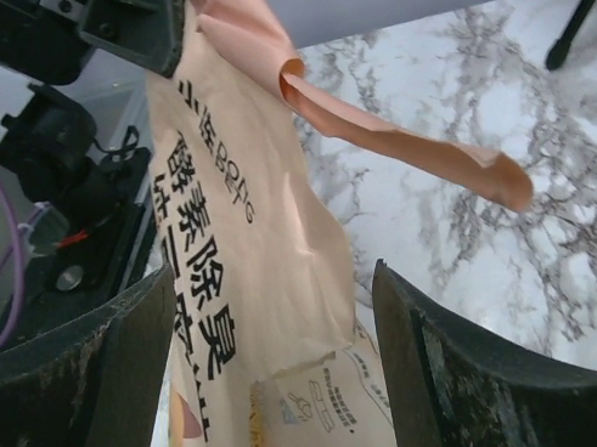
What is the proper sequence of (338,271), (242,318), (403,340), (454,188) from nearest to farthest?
(403,340) < (338,271) < (242,318) < (454,188)

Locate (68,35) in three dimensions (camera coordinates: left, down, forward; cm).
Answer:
(15.5, -12.6, 31.4)

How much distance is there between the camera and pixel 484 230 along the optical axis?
14.86 inches

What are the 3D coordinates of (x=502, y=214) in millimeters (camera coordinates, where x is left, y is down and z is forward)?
(-162, -7, 381)

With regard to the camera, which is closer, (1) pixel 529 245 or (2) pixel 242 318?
(2) pixel 242 318

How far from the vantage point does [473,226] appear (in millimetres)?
382

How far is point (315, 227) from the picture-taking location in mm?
140

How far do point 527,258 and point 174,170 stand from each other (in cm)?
27.0

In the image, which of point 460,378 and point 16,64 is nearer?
point 460,378

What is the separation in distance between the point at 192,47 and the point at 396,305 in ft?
0.378

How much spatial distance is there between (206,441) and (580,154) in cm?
37.2

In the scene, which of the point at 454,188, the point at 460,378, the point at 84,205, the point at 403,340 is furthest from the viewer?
the point at 84,205

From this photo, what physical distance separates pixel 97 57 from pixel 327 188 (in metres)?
0.478

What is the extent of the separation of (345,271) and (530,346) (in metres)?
0.232

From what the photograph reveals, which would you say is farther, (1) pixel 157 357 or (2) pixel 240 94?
(2) pixel 240 94

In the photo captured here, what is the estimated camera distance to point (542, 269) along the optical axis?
34.3 centimetres

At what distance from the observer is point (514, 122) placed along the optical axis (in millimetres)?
436

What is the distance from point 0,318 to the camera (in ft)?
1.582

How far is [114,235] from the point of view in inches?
19.65

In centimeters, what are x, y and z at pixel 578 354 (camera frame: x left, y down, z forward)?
(-17.6, 8.2, 30.1)

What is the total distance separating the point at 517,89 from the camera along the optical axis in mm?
462

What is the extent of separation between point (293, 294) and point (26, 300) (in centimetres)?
44.7

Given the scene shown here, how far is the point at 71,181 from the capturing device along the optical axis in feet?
1.498
